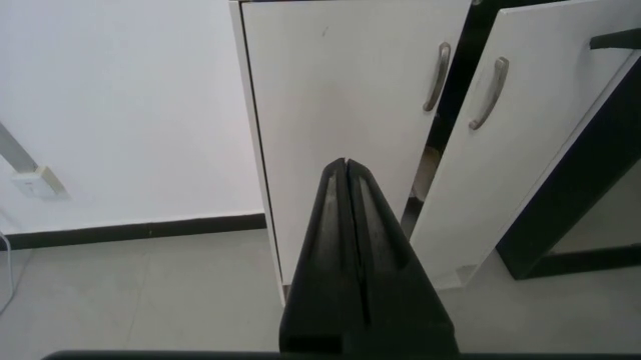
Relative to the handle, does the wall socket belong to the foreground or the background of the shot?
the background
To move the handle off the picture by the shortest route, should it be slid left or right?
right
Should the operator aim the camera further left or right to frame the handle in the middle?
right
Looking at this photo directly, which side of the picture is the wall socket on, left or right?
left
Would tapping the wall socket from the left move it closer to the middle of the image?
yes
If the camera may only move in a straight line, which of the wall socket or the handle is the shorter trip to bump?
the handle
